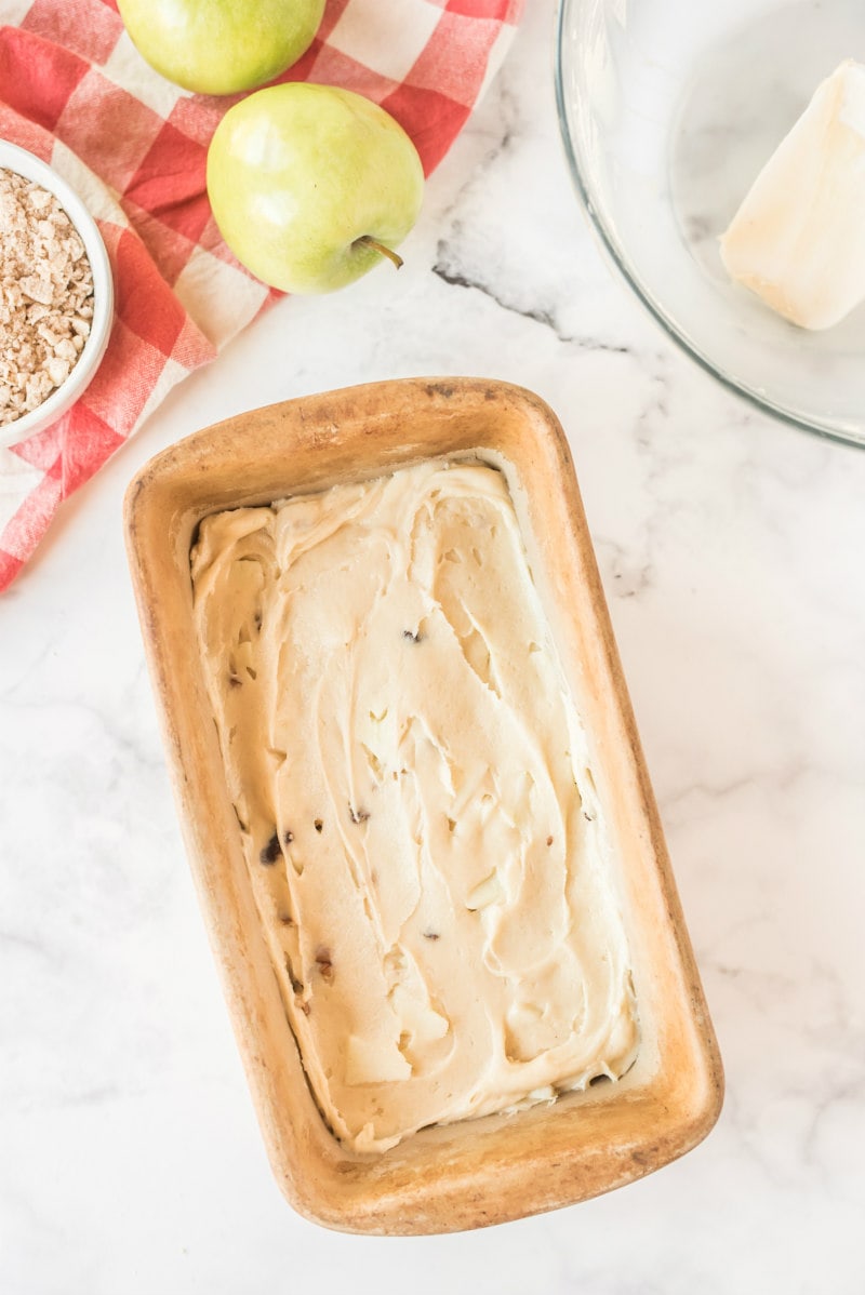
the stoneware baking dish width, estimated: 0.140m
real length of the stoneware baking dish: 0.258m
width (the green apple at (311,185)): 0.070m
lens-to-green apple at (311,185) distance: 0.555m
